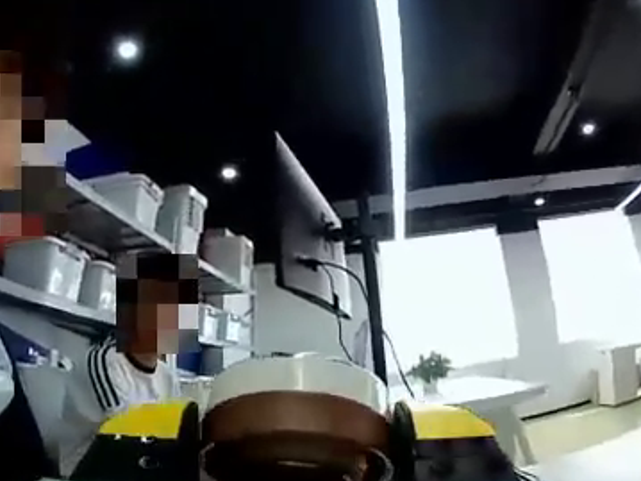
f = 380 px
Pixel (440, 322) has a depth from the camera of fourteen feet.
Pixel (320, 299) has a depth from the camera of three feet.
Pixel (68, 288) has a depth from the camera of five feet.
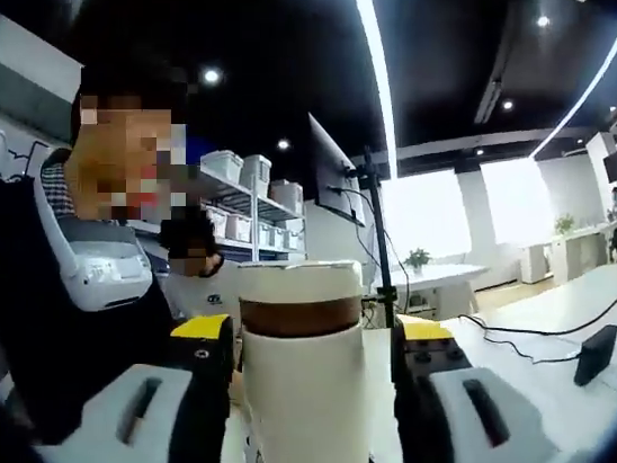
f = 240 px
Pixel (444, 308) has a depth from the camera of eight feet.
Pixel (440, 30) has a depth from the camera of five feet.
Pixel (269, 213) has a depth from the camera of eleven feet.
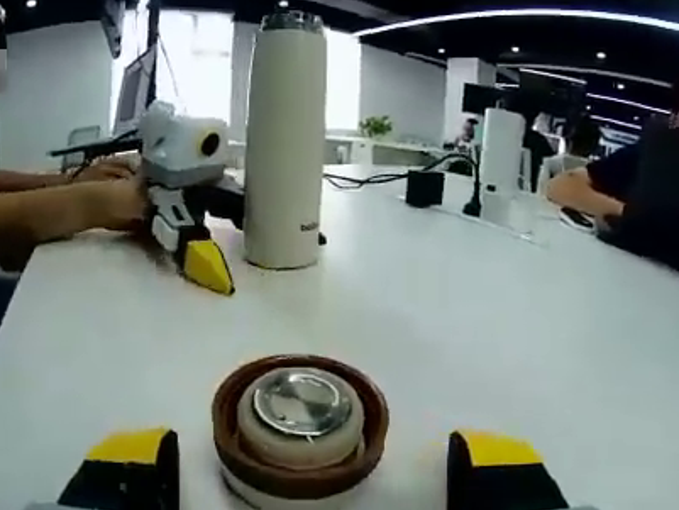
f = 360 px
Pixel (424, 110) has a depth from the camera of twenty feet.
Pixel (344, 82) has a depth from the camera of seventeen feet.
